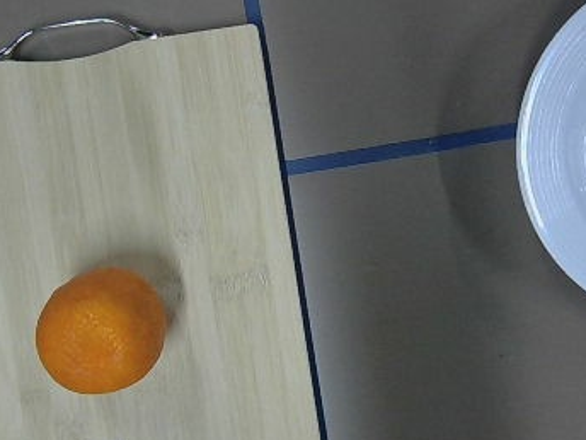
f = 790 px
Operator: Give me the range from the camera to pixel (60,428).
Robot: Maybe 21.0 inches.
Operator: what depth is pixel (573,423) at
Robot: 21.0 inches from the camera.
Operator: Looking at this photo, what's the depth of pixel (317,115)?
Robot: Estimated at 20.1 inches.
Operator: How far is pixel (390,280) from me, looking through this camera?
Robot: 20.6 inches from the camera.
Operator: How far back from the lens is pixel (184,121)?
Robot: Around 20.0 inches.
